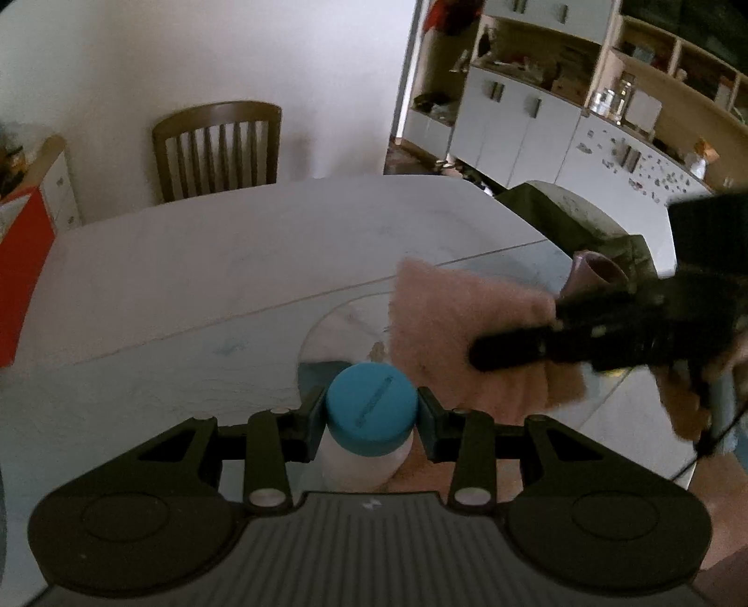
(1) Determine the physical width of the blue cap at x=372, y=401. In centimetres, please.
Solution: 3.4
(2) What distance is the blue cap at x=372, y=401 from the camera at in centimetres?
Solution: 13.3
